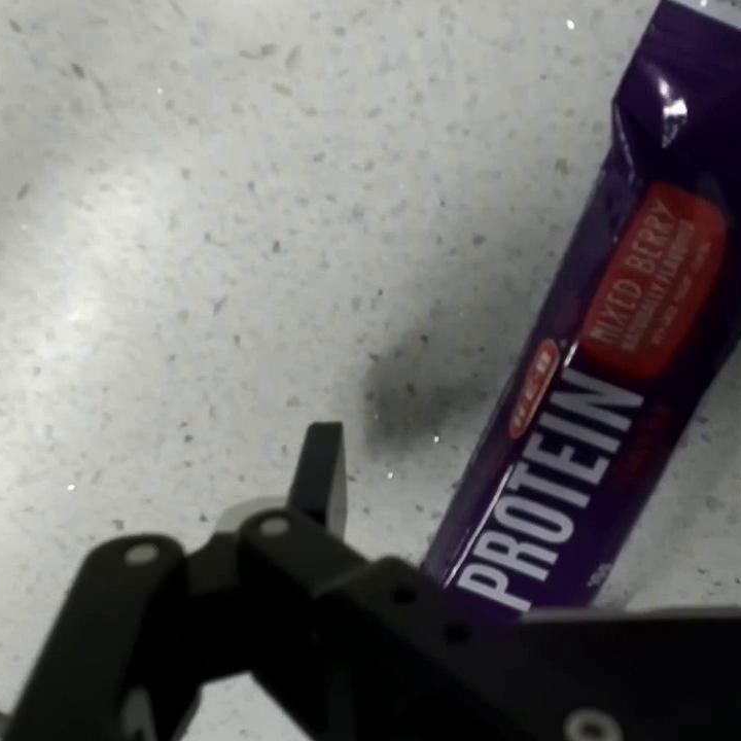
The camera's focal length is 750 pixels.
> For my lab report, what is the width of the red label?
Just about 2.0cm.
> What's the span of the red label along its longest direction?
3.6cm end to end.
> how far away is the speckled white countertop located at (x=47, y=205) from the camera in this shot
It's 15.9cm away.
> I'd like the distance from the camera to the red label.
Around 14.2cm.
